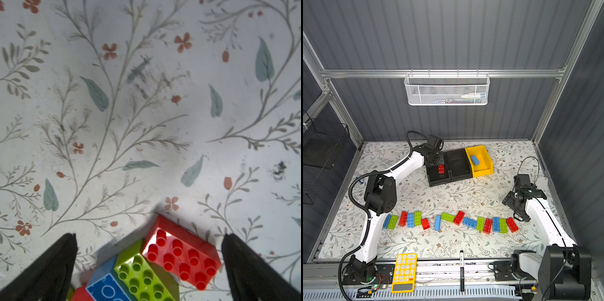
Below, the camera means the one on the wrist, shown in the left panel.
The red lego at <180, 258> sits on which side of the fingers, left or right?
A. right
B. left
A.
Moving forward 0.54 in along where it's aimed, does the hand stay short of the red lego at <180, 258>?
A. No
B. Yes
B.
